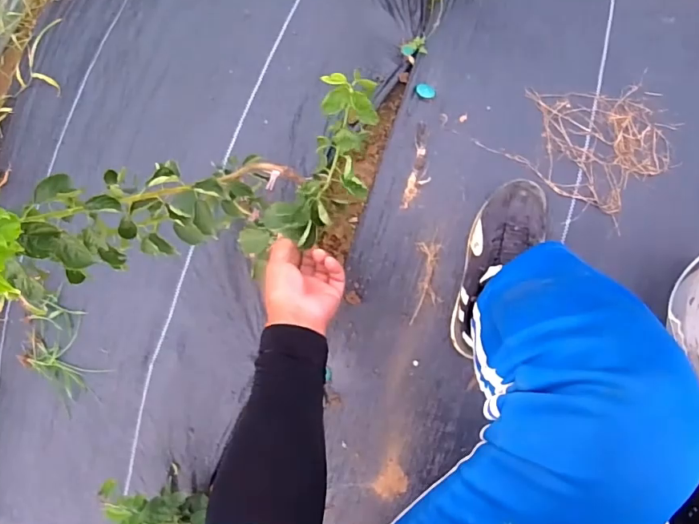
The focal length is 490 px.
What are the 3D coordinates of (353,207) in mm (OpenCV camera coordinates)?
(6, -82, 739)

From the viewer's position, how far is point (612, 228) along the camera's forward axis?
0.67 meters

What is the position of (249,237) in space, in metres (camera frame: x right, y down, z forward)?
(-0.121, -0.031, 0.593)

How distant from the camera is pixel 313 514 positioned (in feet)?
1.22

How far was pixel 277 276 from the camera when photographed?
500 millimetres

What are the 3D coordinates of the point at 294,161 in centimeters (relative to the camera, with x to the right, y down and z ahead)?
(-8.3, -15.2, 73.1)

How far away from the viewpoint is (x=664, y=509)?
21.8cm

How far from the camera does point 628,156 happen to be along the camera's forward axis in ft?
2.21

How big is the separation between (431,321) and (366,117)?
13.60 inches

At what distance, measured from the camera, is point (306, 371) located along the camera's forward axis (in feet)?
1.44

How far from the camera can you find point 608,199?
2.199 feet

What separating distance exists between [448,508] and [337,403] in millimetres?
431

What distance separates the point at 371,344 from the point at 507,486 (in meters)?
0.47

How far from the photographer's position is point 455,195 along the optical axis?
708 millimetres

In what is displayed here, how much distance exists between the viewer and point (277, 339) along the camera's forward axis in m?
0.45
